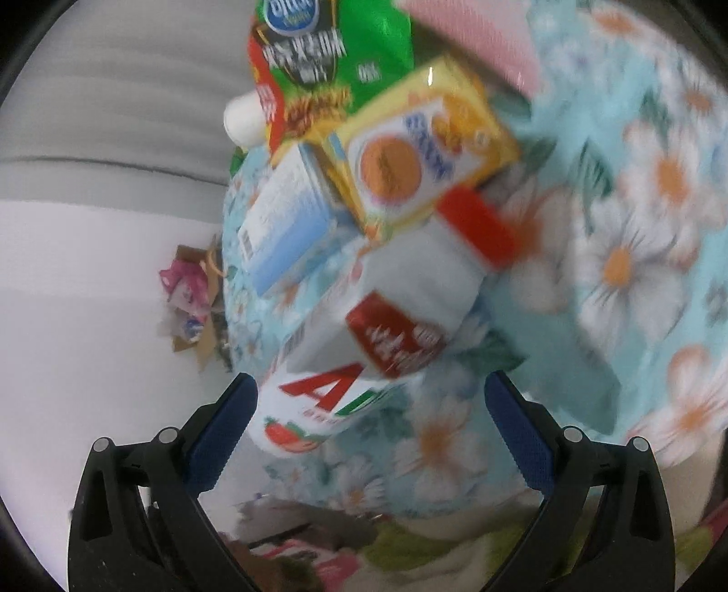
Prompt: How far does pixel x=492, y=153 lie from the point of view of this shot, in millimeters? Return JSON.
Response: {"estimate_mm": 126}

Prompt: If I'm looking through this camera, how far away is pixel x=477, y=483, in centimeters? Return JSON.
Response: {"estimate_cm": 14.2}

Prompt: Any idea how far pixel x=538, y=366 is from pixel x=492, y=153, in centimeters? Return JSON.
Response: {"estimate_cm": 11.7}

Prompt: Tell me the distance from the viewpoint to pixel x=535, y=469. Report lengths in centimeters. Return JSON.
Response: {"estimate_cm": 6.2}

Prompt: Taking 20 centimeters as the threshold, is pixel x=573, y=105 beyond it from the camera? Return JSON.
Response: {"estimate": false}

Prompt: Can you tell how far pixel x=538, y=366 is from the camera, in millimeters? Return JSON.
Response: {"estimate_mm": 129}

